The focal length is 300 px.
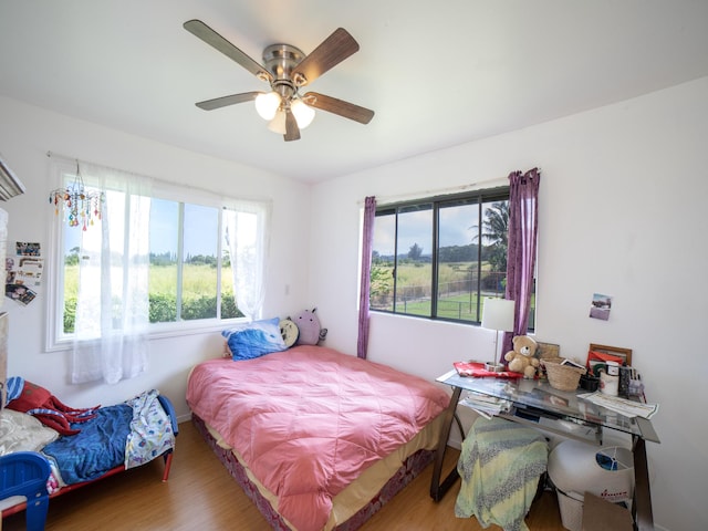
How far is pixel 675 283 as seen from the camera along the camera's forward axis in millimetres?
1727

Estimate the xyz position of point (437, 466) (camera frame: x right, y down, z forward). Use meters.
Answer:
(0.54, 1.30, 1.92)

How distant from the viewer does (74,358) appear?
2275mm

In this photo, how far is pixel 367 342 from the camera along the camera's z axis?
3188mm

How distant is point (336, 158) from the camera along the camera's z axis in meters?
3.02

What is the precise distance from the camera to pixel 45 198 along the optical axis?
86.8 inches

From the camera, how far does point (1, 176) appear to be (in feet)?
2.46

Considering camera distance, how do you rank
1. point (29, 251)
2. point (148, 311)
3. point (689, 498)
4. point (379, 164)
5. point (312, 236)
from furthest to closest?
point (312, 236) > point (379, 164) > point (148, 311) > point (29, 251) > point (689, 498)

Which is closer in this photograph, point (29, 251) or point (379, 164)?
point (29, 251)

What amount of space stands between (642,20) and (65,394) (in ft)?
13.7

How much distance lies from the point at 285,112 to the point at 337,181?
1973 mm

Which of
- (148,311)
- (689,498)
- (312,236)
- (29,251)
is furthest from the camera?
(312,236)

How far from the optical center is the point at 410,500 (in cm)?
191

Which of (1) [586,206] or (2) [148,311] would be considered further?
(2) [148,311]

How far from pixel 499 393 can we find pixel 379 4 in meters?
2.12

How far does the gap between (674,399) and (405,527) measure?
67.3 inches

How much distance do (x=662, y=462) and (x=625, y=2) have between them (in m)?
2.39

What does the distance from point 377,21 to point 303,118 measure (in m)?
0.57

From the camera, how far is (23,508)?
1.55m

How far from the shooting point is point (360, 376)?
257 centimetres

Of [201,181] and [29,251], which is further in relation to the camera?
[201,181]

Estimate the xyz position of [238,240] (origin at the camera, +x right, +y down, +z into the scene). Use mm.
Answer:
(-1255, -270, 3223)

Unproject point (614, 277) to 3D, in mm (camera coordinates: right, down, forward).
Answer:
(1678, 75, 1912)
